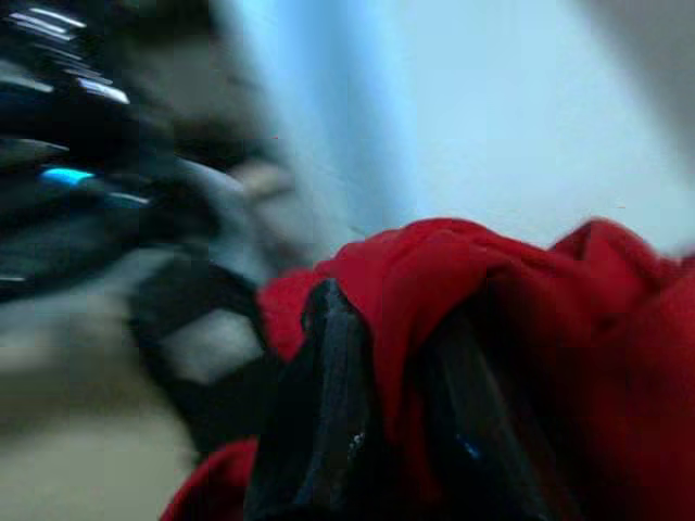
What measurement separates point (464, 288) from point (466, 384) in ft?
0.048

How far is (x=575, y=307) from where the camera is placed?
0.223 feet

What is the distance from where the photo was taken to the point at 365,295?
0.073 m

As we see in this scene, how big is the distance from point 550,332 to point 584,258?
21mm

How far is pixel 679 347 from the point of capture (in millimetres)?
65

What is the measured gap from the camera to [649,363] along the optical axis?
0.065 meters

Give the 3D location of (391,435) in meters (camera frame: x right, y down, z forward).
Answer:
(0.006, 0.025, 0.060)

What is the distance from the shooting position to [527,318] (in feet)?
0.215

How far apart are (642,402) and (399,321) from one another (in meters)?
0.038

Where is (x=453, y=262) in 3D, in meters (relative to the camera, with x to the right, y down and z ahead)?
(0.016, 0.001, 0.068)

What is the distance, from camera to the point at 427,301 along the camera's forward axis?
63mm

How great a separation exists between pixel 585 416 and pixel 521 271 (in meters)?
0.023

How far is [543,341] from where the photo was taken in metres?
0.065

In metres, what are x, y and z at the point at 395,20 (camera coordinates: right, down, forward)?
(0.021, -0.104, 0.192)

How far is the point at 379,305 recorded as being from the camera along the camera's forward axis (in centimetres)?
6.8

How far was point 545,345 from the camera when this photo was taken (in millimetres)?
65

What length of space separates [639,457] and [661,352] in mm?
16
